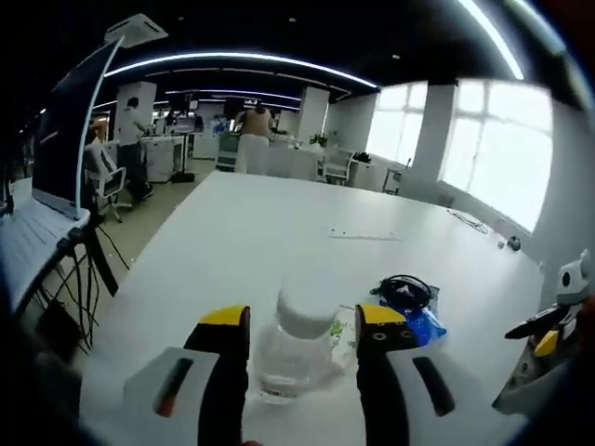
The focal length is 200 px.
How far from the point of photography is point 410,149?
3.06m

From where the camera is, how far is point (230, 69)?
12.903 feet

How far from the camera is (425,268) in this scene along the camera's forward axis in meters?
0.46

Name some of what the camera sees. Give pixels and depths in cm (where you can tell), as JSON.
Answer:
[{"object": "clear plastic bottle", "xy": [296, 346]}, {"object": "laptop", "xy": [56, 186]}, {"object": "cable", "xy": [402, 286]}, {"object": "white desk", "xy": [279, 232], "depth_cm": 50.4}]

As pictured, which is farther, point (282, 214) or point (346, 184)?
point (346, 184)

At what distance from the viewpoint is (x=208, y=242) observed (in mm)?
400

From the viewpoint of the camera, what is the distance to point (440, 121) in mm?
2218

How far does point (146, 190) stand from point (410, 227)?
3.16 m

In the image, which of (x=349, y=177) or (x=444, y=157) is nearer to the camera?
(x=444, y=157)

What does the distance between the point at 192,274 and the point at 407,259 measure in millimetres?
526

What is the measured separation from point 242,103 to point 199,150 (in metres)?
2.64

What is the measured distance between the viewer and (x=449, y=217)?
1.09 metres

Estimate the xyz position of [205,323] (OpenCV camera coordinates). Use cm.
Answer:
(-5.0, 5.2, 8.1)

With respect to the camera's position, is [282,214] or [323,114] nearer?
[282,214]

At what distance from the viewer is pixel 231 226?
0.48m

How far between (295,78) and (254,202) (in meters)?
5.59

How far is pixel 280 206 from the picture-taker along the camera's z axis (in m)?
0.67

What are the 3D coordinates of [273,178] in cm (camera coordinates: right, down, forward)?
(-15.8, -22.3, 100.8)
